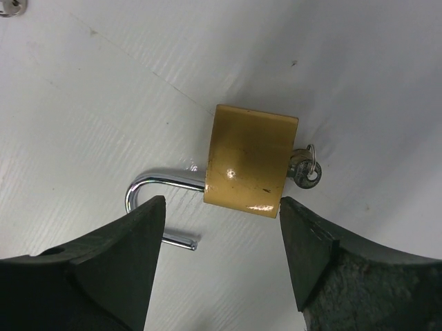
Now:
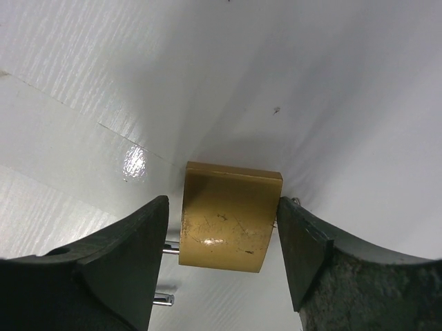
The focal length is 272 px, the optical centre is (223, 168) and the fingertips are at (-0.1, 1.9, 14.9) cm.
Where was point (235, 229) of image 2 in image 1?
[254, 165]
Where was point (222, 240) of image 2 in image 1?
[242, 175]
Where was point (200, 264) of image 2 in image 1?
[222, 203]
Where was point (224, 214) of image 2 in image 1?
[245, 148]
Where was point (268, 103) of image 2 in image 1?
[287, 55]
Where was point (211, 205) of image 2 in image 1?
[234, 140]
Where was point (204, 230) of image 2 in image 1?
[227, 163]
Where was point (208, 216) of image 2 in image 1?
[232, 151]
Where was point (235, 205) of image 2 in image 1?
[255, 140]
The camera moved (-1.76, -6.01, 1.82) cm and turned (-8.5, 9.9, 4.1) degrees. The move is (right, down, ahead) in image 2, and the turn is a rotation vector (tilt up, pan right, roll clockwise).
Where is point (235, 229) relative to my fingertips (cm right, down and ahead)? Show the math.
In image 1: (254, 165)
Lens distortion: small
Without the rotation = (254, 165) rotated by (8.5, -9.9, -4.1) degrees = (205, 124)
Shift in y = 124 − 229 = -105 px
Pixels from centre = 124 − 168 = -44 px
Depth = (focal length × move down − pixels from centre × move ahead) / shift = (272 × (-6.01) − (-44) × 1.82) / (-105) = (-1634.72 − (-80.08)) / (-105) = -1554.64 / (-105) = 14.8 cm
Right of the camera = (x − centre x) × depth / focal length = (235 − 223) × 14.8 / 272 = 0.7 cm
Down from the camera = (y − centre y) × depth / focal length = (229 − 168) × 14.8 / 272 = 3.3 cm
From the fingertips = (right, down, depth) − fingertips = (0.7, 3.3, 14.8) − (-0.1, 1.9, 14.9) = (0.8, 1.4, -0.1) cm
Between the fingers? yes
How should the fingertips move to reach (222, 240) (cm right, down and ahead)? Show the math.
In image 1: (242, 175)
Lens distortion: small
Without the rotation = (242, 175) rotated by (8.5, -9.9, -4.1) degrees = (194, 135)
Shift in y = 135 − 240 = -105 px
Pixels from centre = 135 − 168 = -33 px
Depth = (focal length × move down − pixels from centre × move ahead) / shift = (272 × (-6.01) − (-33) × 1.82) / (-105) = (-1634.72 − (-60.06)) / (-105) = -1574.66 / (-105) = 15.0 cm
Right of the camera = (x − centre x) × depth / focal length = (222 − 223) × 15.0 / 272 = -0.1 cm
Down from the camera = (y − centre y) × depth / focal length = (240 − 168) × 15.0 / 272 = 4.0 cm
From the fingertips = (right, down, depth) − fingertips = (-0.1, 4.0, 15.0) − (-0.1, 1.9, 14.9) = (0.0, 2.1, 0.1) cm
Between the fingers? maybe
